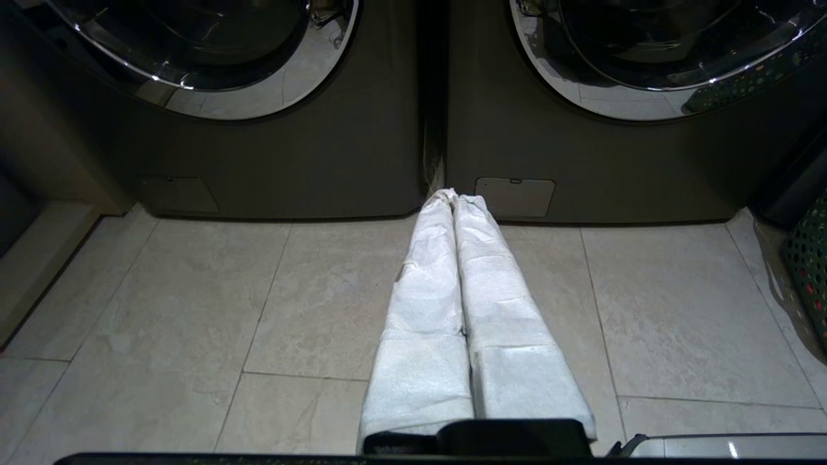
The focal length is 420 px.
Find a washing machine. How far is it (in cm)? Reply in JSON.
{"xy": [240, 101], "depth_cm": 74.5}
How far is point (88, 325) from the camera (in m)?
0.907
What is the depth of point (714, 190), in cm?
86.7
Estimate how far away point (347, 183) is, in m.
0.926
